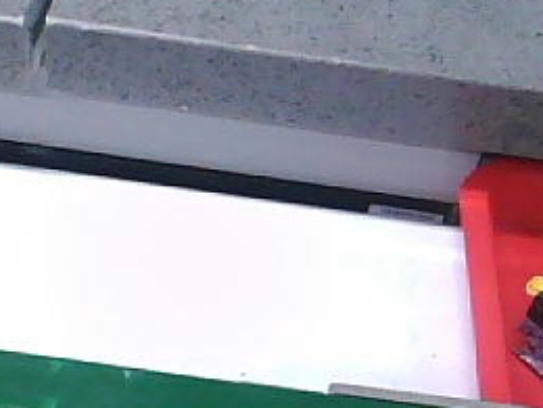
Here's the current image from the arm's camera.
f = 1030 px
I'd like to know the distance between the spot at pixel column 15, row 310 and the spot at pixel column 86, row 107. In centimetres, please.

11.4 cm

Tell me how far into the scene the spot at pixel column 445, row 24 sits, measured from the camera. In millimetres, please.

508 mm

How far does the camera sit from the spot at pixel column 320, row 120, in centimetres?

49.7 cm

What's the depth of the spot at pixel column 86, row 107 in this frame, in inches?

20.3 in

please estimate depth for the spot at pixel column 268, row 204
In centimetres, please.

54.1 cm

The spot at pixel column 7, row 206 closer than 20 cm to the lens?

no

